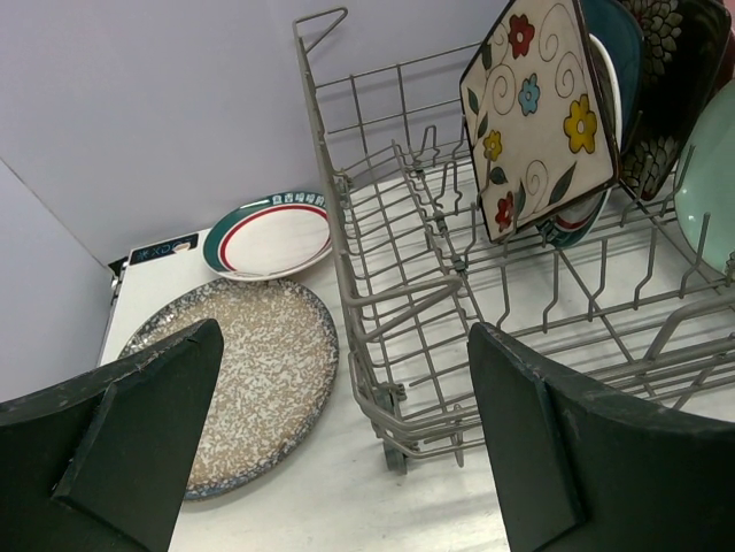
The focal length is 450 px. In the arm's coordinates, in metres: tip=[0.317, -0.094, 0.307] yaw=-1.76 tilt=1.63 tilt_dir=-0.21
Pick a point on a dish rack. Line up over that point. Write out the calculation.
Dish rack: at (626, 307)
Going straight down, the gripper lands at: (419, 546)
Gap right in the picture ≈ 0.225 m
Gap up in the picture ≈ 0.195 m
Picture right, in the arm's axes = (cos(yaw), sin(yaw)) = (cos(-1.76), sin(-1.76)) = (-0.188, -0.982)
Picture up, in the arm's axes = (-sin(yaw), cos(yaw)) = (0.982, -0.188)
Move = gap right · picture right + gap up · picture up = 0.225 · (-0.188, -0.982) + 0.195 · (0.982, -0.188) = (0.149, -0.258) m
Goal = tip + move = (0.317, -0.094) + (0.149, -0.258) = (0.466, -0.352) m
Distance to move = √(0.149² + (-0.258)²) = 0.298 m
Lined up before the move (within 0.02 m)? 0.298 ≥ 0.02, so no
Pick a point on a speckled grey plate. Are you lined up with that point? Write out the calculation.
Speckled grey plate: at (281, 351)
Going straight down, the gripper lands at: (419, 546)
Gap right in the picture ≈ -0.138 m
Gap up in the picture ≈ 0.199 m
Picture right, in the arm's axes = (cos(yaw), sin(yaw)) = (cos(-1.76), sin(-1.76)) = (-0.188, -0.982)
Picture up, in the arm's axes = (-sin(yaw), cos(yaw)) = (0.982, -0.188)
Move = gap right · picture right + gap up · picture up = -0.138 · (-0.188, -0.982) + 0.199 · (0.982, -0.188) = (0.221, 0.098) m
Goal = tip + move = (0.317, -0.094) + (0.221, 0.098) = (0.538, 0.004) m
Distance to move = √(0.221² + 0.098²) = 0.242 m
Lined up (within 0.02 m)? 0.242 ≥ 0.02, so no
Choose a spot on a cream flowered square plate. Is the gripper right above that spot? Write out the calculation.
Cream flowered square plate: at (540, 131)
Going straight down, the gripper lands at: (419, 546)
Gap right in the picture ≈ 0.153 m
Gap up in the picture ≈ 0.294 m
Picture right, in the arm's axes = (cos(yaw), sin(yaw)) = (cos(-1.76), sin(-1.76)) = (-0.188, -0.982)
Picture up, in the arm's axes = (-sin(yaw), cos(yaw)) = (0.982, -0.188)
Move = gap right · picture right + gap up · picture up = 0.153 · (-0.188, -0.982) + 0.294 · (0.982, -0.188) = (0.260, -0.206) m
Goal = tip + move = (0.317, -0.094) + (0.260, -0.206) = (0.577, -0.300) m
Distance to move = √(0.260² + (-0.206)²) = 0.332 m
Lined up (within 0.02 m)? 0.332 ≥ 0.02, so no
